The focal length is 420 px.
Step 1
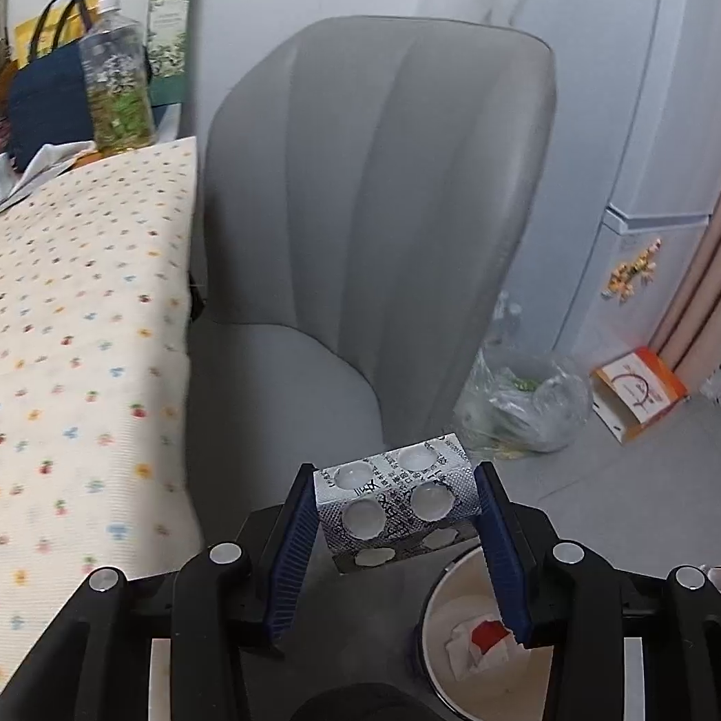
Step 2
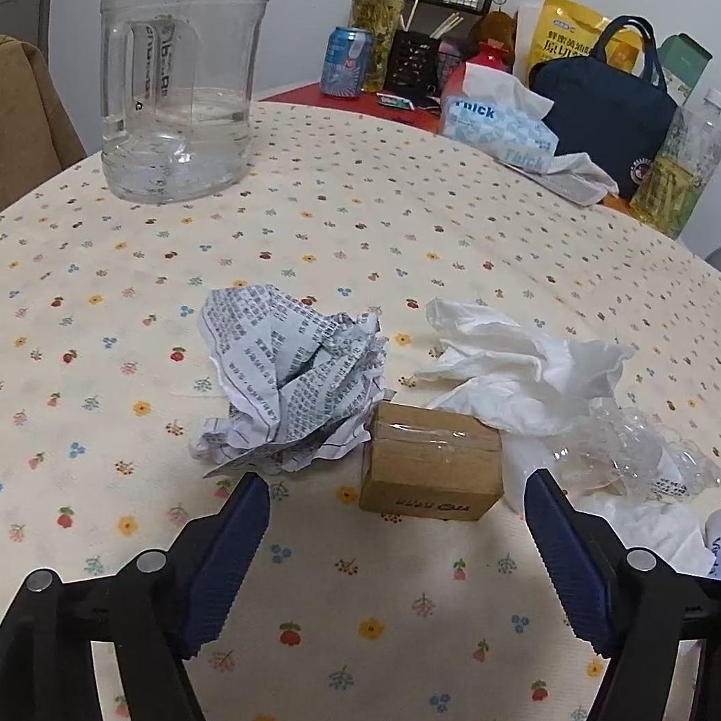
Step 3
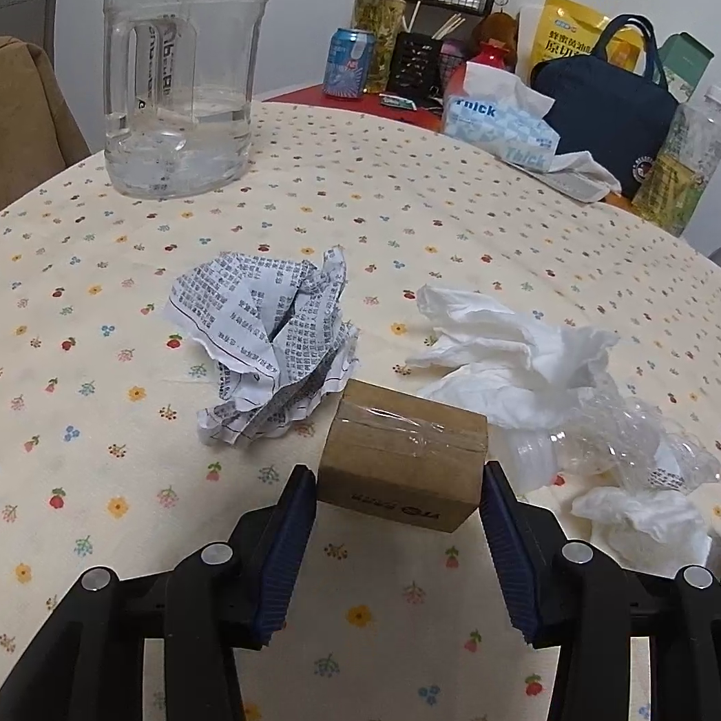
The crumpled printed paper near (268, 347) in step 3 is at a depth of 5 in.
